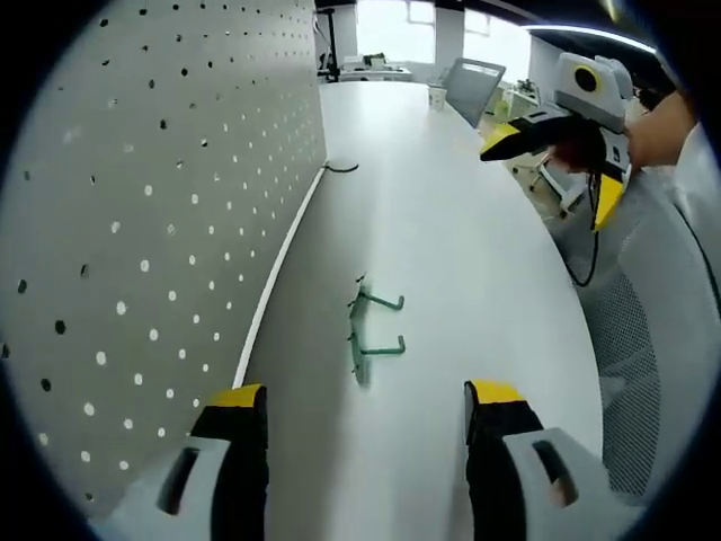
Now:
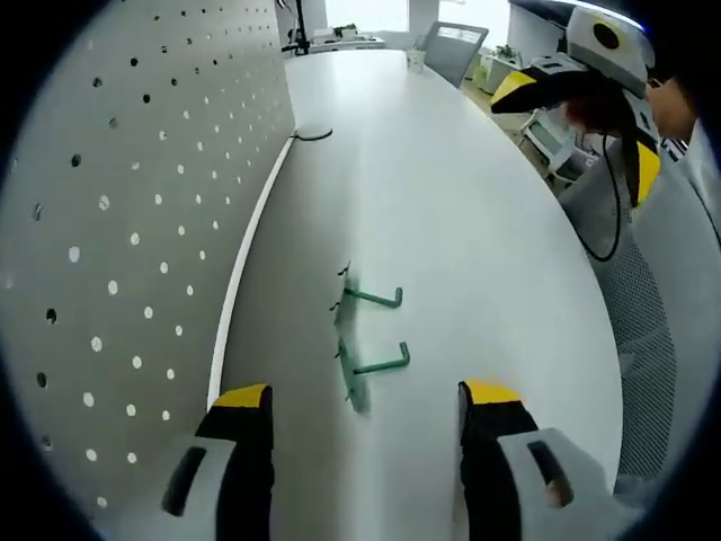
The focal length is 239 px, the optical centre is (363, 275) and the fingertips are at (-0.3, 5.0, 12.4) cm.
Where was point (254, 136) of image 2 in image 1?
[283, 157]
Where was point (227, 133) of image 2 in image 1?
[259, 150]
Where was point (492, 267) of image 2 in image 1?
[483, 286]
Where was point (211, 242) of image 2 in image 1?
[236, 246]
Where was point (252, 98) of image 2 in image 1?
[284, 121]
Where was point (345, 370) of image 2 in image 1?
[354, 350]
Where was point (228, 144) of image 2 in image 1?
[260, 160]
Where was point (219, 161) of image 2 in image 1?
[250, 175]
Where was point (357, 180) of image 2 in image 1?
[377, 207]
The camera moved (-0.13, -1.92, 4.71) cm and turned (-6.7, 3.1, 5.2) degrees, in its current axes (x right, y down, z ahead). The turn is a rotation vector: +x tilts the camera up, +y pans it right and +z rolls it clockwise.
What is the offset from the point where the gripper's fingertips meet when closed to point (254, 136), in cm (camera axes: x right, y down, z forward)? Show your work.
Match in image 1: (283, 157)
Lens distortion: too large to triangulate
Estimated depth ≈ 18.3 cm
Right of the camera ≈ -10.5 cm
Down from the camera ≈ -13.3 cm
From the fingertips = (right, down, depth) - fingertips = (-10.5, -13.3, 18.3) - (-0.3, 5.0, 12.4) = (-10.2, -18.3, 5.9) cm
Between the fingers? no
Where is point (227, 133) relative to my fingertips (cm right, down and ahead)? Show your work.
Match in image 1: (259, 150)
Lens distortion: too large to triangulate
Estimated depth ≈ 13.8 cm
Right of the camera ≈ -10.5 cm
Down from the camera ≈ -11.0 cm
From the fingertips = (right, down, depth) - fingertips = (-10.5, -11.0, 13.8) - (-0.3, 5.0, 12.4) = (-10.2, -16.0, 1.4) cm
Between the fingers? no
